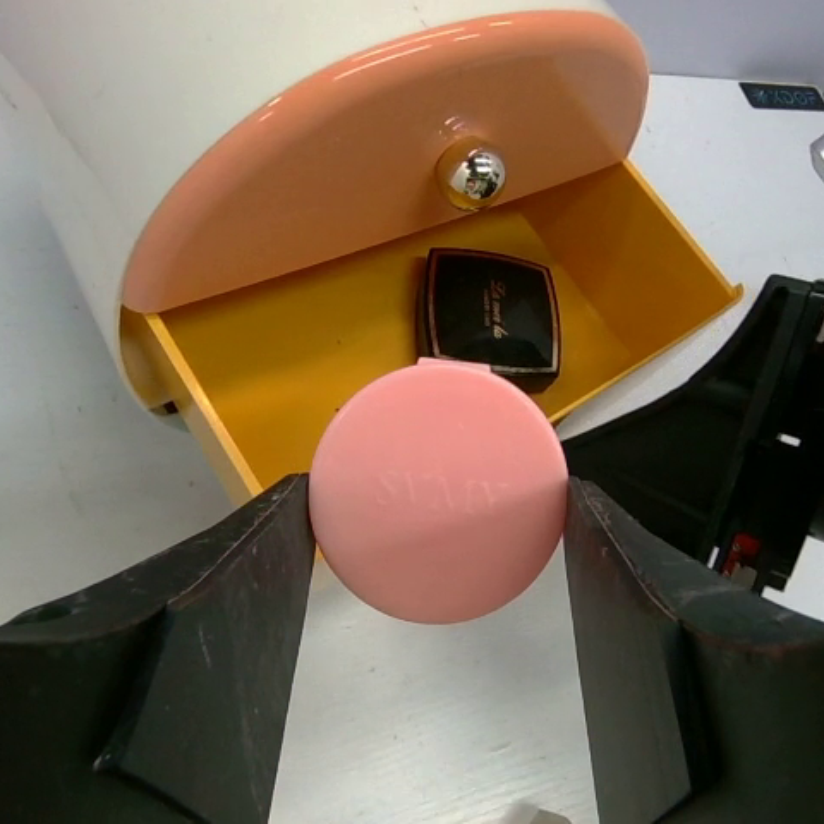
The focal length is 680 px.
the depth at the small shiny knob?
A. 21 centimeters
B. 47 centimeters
A
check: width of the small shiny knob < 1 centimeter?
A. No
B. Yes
A
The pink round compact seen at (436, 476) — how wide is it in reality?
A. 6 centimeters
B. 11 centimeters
A
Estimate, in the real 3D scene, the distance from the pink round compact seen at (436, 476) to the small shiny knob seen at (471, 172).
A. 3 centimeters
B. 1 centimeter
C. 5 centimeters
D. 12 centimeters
D
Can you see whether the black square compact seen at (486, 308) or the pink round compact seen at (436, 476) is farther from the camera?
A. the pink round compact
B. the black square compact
B
